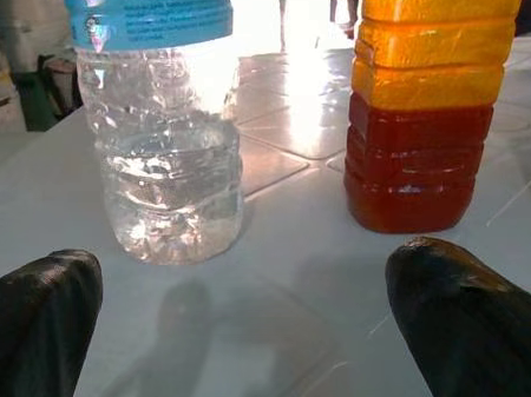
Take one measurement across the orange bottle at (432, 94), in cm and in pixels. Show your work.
Actual size: about 5.9 cm
Edges: (351, 83), (493, 103)
Apparent size = sqrt((493 - 351)^2 + (103 - 83)^2) = 143 px
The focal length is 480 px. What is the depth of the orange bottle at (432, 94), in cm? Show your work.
Distance = focal length * actual size / apparent size = 480 * 5.9 / 143 = 19.8 cm
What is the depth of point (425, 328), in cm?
8.5
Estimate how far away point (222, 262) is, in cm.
22.8
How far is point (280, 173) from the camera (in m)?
0.311
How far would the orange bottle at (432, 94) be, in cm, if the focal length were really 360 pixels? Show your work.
Distance = focal length * actual size / apparent size = 360 * 5.9 / 143 = 14.9 cm
